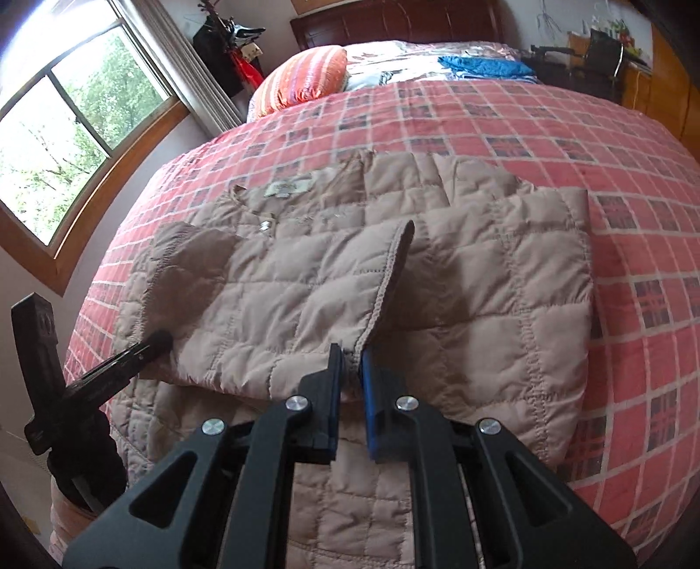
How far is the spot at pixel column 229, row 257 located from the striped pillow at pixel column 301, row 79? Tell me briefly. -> Around 123.2 cm.
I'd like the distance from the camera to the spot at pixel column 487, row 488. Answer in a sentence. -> That's 4.7 cm.
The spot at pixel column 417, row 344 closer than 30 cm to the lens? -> yes
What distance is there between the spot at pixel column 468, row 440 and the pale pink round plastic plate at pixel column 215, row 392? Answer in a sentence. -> I'd need a view that shows the pale pink round plastic plate, and this one doesn't.
